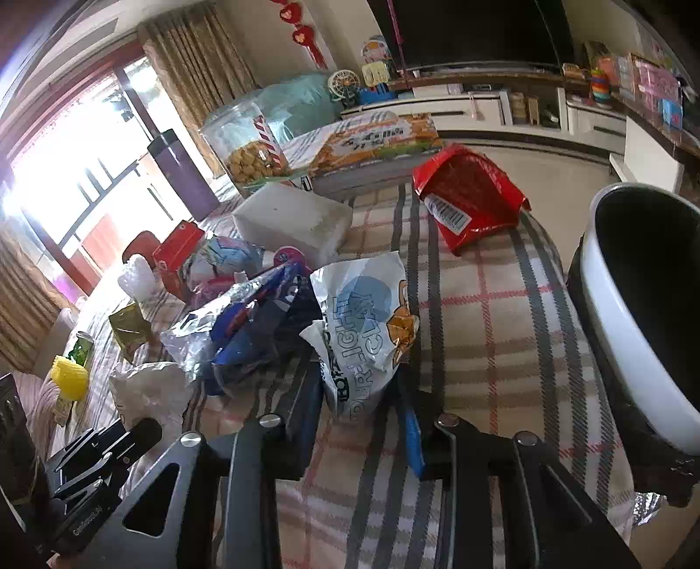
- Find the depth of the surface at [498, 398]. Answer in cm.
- The distance between the lens and the surface at [498, 398] is 9.9 centimeters.
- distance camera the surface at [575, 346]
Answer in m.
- In this image, the depth of the surface at [575, 346] is roughly 0.086 meters.
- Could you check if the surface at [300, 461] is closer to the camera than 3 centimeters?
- no
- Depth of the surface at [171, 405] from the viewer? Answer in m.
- The camera sees the surface at [171, 405] at a depth of 0.149 meters.
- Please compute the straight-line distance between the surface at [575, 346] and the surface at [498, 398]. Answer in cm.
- The distance from the surface at [575, 346] to the surface at [498, 398] is 4.2 centimeters.
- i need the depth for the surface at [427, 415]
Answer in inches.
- In camera coordinates, the surface at [427, 415] has a depth of 3.1 inches.
